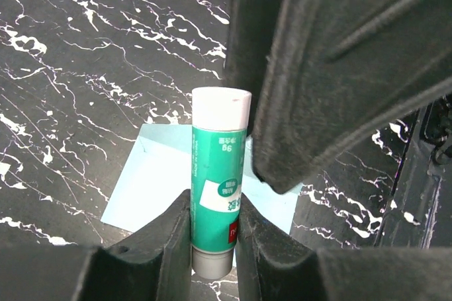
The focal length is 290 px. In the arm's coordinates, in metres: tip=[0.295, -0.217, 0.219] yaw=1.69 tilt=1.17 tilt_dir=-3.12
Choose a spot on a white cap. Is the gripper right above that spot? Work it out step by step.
White cap: at (210, 264)
Spot straight below the gripper: (213, 195)
Error right in the image ≈ -0.007 m
Error up in the image ≈ -0.032 m
Image right, in the arm's axes = (cos(yaw), sin(yaw)) = (cos(1.69), sin(1.69)) = (-0.119, 0.993)
Image up, in the arm's axes = (-sin(yaw), cos(yaw)) = (-0.993, -0.119)
Move = error right × image right + error up × image up = -0.007 × (-0.119, 0.993) + (-0.032) × (-0.993, -0.119) = (0.033, -0.003) m
Goal = tip + move = (0.295, -0.217) + (0.033, -0.003) = (0.328, -0.220) m
Length of the move = √(0.033² + (-0.003)²) = 0.033 m
Lined up (within 0.02 m)? 0.033 ≥ 0.02, so no
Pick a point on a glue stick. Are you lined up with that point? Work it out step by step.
Glue stick: at (220, 102)
Spot straight below the gripper: (213, 195)
Error right in the image ≈ -0.012 m, after correcting for the viewing angle (in raw pixels, the point is right of the landing spot)
Error up in the image ≈ 0.018 m
Image right, in the arm's axes = (cos(yaw), sin(yaw)) = (cos(1.69), sin(1.69)) = (-0.119, 0.993)
Image up, in the arm's axes = (-sin(yaw), cos(yaw)) = (-0.993, -0.119)
Move = error right × image right + error up × image up = -0.012 × (-0.119, 0.993) + 0.018 × (-0.993, -0.119) = (-0.016, -0.014) m
Goal = tip + move = (0.295, -0.217) + (-0.016, -0.014) = (0.279, -0.231) m
Length of the move = √((-0.016)² + (-0.014)²) = 0.021 m
Lined up (within 0.02 m)? 0.021 ≥ 0.02, so no
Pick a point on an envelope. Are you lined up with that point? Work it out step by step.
Envelope: at (154, 178)
Spot straight below the gripper: (213, 195)
Error right in the image ≈ -0.033 m
Error up in the image ≈ 0.051 m
Image right, in the arm's axes = (cos(yaw), sin(yaw)) = (cos(1.69), sin(1.69)) = (-0.119, 0.993)
Image up, in the arm's axes = (-sin(yaw), cos(yaw)) = (-0.993, -0.119)
Move = error right × image right + error up × image up = -0.033 × (-0.119, 0.993) + 0.051 × (-0.993, -0.119) = (-0.047, -0.039) m
Goal = tip + move = (0.295, -0.217) + (-0.047, -0.039) = (0.248, -0.256) m
Length of the move = √((-0.047)² + (-0.039)²) = 0.061 m
Lined up (within 0.02 m)? 0.061 ≥ 0.02, so no
